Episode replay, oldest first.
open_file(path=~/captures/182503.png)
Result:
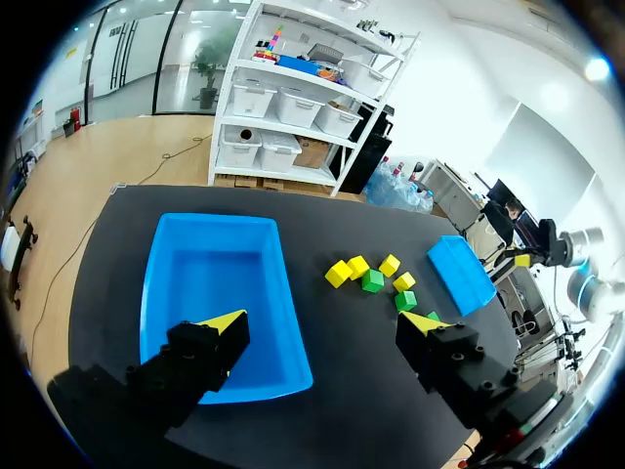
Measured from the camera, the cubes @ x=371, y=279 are 0.35 m away.
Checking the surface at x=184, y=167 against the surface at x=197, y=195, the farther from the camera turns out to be the surface at x=184, y=167.
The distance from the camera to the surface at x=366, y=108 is 1.50 m.
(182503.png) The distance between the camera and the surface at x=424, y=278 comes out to 0.46 m.
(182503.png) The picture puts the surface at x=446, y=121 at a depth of 1.94 m.
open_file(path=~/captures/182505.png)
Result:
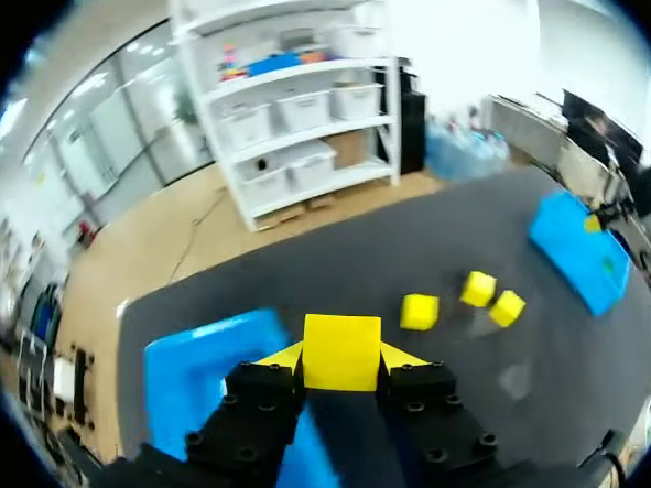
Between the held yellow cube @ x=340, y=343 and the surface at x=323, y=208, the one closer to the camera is the held yellow cube @ x=340, y=343.
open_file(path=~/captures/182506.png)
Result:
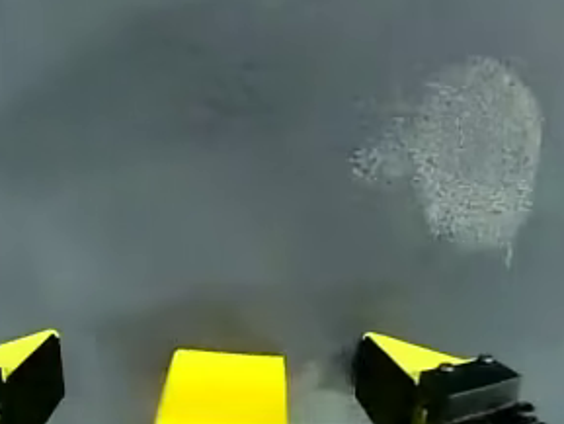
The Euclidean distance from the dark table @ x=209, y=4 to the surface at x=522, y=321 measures 0.13 m.
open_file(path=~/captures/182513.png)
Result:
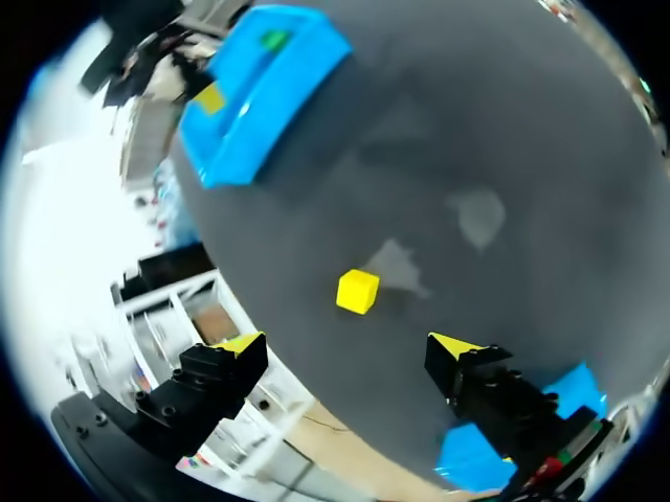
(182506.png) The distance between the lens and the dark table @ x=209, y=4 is 0.08 m.
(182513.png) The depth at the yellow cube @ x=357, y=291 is 0.20 m.
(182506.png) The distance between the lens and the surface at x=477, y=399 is 0.07 m.
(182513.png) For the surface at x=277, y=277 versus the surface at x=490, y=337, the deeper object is the surface at x=277, y=277.
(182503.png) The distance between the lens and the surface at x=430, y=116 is 1.86 m.
